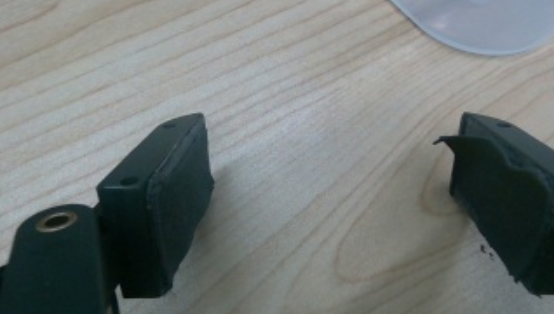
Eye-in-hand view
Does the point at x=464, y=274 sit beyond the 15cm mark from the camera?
no
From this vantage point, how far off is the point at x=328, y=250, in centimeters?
10.1cm
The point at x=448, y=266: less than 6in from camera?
yes
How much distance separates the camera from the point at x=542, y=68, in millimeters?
120mm
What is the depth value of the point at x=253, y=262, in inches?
4.0in
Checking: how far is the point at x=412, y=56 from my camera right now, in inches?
4.9in
